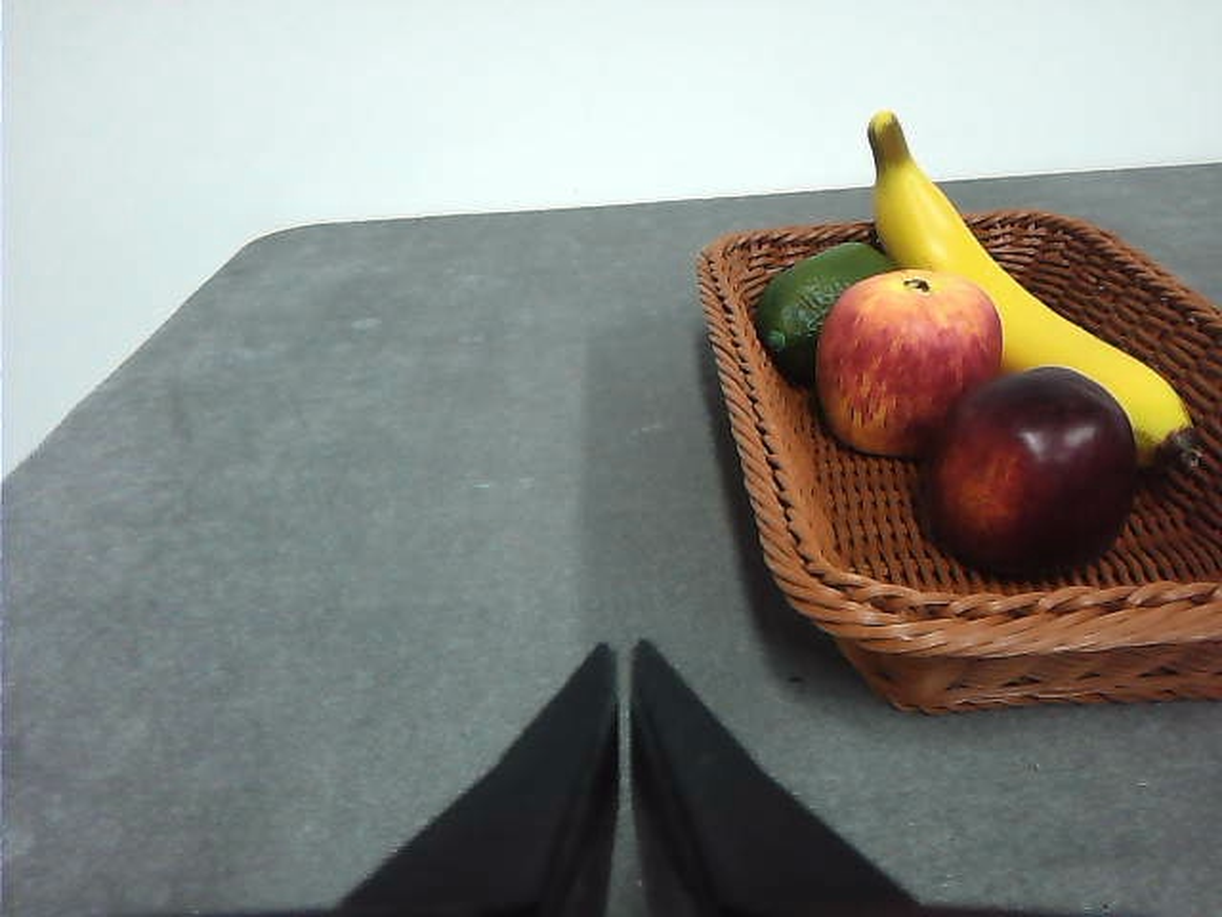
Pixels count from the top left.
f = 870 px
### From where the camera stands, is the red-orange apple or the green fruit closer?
red-orange apple

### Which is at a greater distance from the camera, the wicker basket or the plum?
plum

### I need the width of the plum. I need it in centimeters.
6.0

